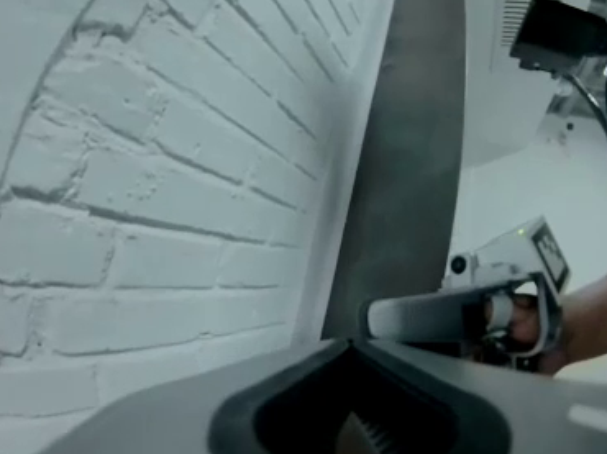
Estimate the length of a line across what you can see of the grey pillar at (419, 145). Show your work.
Actual size ≈ 20.4 cm
Opposite edges: (365, 134), (460, 154)
Apparent size = √((460 − 365)² + (154 − 134)²) = 97 px
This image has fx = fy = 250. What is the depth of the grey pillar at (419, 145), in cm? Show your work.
Depth = focal length × actual size ÷ apparent size = 250 × 20.4 ÷ 97 = 52.6 cm
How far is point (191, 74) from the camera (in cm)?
20.6
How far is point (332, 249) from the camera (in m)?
0.481
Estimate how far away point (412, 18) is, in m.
0.560
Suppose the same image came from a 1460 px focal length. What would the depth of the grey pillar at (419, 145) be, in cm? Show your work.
Depth = focal length × actual size ÷ apparent size = 1460 × 20.4 ÷ 97 = 307.1 cm
